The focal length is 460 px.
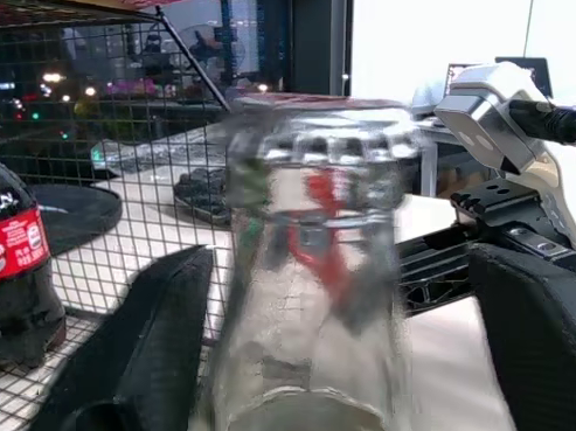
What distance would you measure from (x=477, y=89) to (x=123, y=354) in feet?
0.540

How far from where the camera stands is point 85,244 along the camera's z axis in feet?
1.514

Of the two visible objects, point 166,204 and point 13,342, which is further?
point 166,204

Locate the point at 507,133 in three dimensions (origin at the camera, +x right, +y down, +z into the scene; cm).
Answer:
(8.4, -3.1, 17.4)

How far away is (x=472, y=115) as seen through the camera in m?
0.172

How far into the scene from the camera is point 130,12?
0.234 metres

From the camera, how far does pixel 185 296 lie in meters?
0.086

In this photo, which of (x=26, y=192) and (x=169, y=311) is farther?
(x=26, y=192)

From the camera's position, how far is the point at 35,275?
0.276 meters

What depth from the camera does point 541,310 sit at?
0.229 feet

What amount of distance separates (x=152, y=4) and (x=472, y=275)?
197 mm

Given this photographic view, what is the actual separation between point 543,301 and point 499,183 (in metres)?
0.151

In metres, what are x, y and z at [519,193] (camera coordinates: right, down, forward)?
(0.099, -0.010, 0.195)

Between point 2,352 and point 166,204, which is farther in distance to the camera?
point 166,204

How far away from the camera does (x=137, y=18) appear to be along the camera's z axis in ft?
0.809

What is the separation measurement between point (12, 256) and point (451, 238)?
0.235 metres

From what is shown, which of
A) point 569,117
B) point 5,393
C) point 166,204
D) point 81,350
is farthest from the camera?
point 166,204

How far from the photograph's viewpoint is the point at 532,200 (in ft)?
0.631

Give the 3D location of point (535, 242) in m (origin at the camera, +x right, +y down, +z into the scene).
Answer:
(0.097, 0.010, 0.177)

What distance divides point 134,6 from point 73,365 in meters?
0.208

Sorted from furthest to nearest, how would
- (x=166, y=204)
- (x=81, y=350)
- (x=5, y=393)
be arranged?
(x=166, y=204) → (x=5, y=393) → (x=81, y=350)

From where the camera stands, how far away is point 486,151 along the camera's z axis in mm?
184

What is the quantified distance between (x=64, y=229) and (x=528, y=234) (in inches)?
16.45
